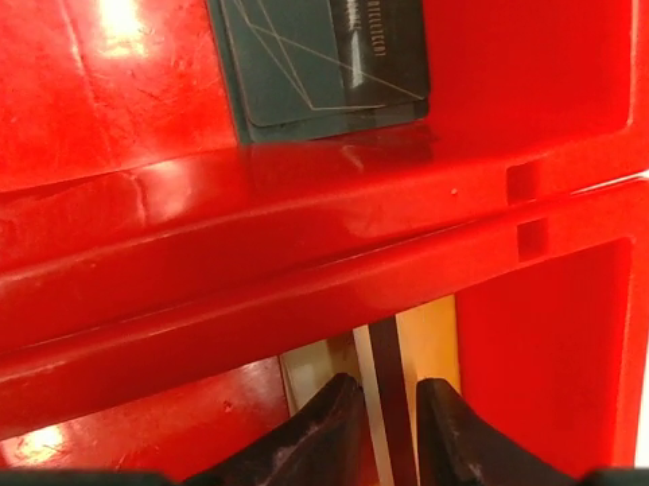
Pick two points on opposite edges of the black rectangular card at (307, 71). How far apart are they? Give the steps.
True size: about 5.6 cm
Opposite edges: (224, 71), (427, 71)
Size in the image = 427 - 224 = 203 px
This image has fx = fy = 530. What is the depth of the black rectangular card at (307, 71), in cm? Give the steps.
Depth = focal length * true size / size in the image = 530 * 5.6 / 203 = 14.6 cm
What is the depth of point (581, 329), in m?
0.127
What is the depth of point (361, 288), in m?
0.083
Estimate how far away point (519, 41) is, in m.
0.116
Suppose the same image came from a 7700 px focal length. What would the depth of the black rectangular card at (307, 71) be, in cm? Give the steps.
Depth = focal length * true size / size in the image = 7700 * 5.6 / 203 = 212.4 cm
